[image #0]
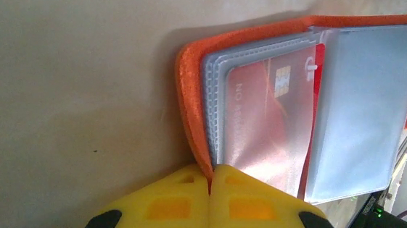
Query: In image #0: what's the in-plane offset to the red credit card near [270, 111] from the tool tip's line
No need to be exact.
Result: Jog 0.02 m to the right and 0.02 m up.
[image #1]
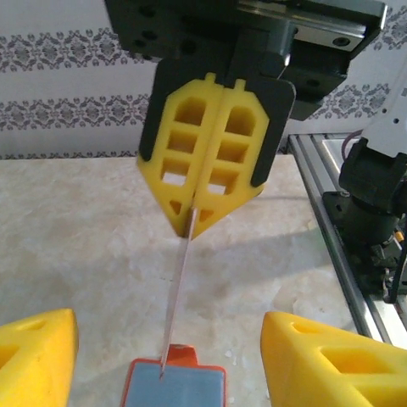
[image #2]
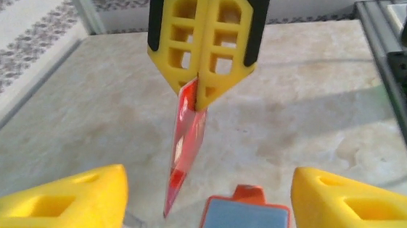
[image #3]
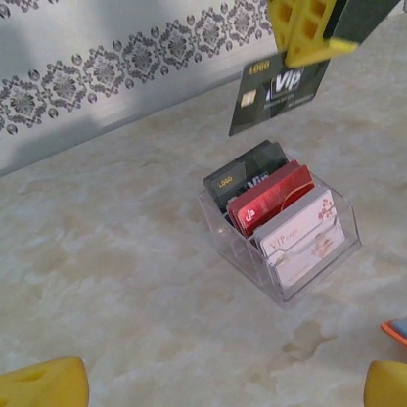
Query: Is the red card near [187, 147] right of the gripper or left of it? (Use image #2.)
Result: Left for the red card near [187, 147].
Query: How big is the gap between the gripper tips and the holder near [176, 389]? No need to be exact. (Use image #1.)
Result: Close to 0.28 m.
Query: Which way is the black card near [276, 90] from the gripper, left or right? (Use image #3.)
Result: Easy: right.
